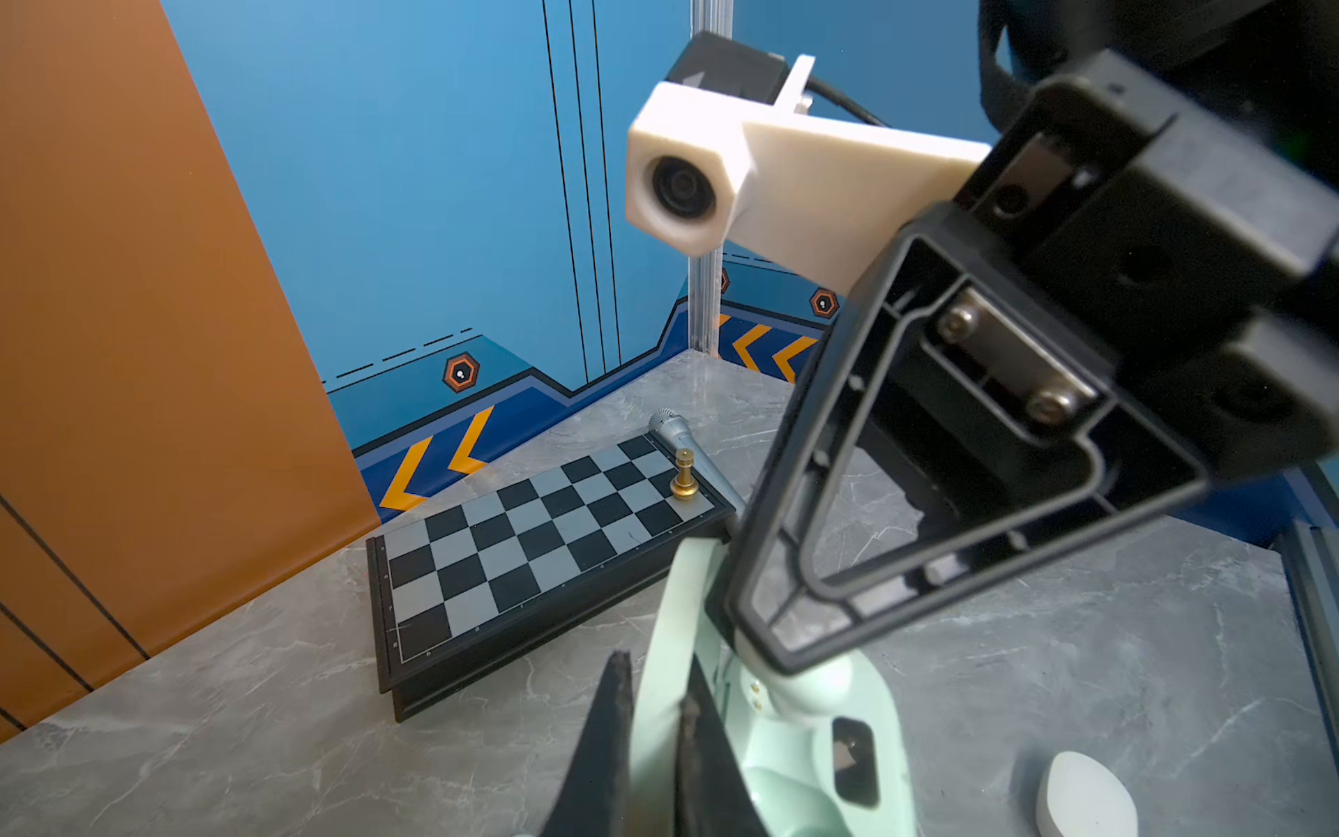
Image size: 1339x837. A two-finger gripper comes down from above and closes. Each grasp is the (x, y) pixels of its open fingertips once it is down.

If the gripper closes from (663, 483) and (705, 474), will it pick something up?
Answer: Yes

